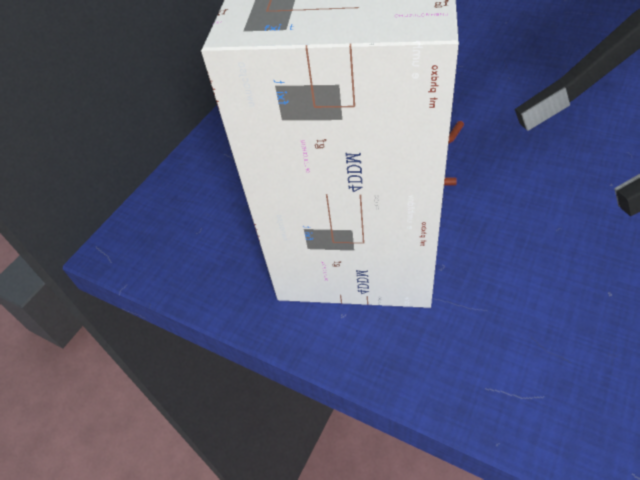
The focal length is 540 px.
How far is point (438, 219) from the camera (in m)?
0.268
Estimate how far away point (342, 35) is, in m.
0.203
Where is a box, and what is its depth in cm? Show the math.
Location: (340, 139)
Edge pixels: (233, 154), (446, 154)
Size in the image = 446 - 233 = 213 px
True size ≈ 9.7 cm
Distance from the camera = focal length · true size / size in the image = 540 · 9.7 / 213 = 24.6 cm
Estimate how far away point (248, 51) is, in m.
0.206
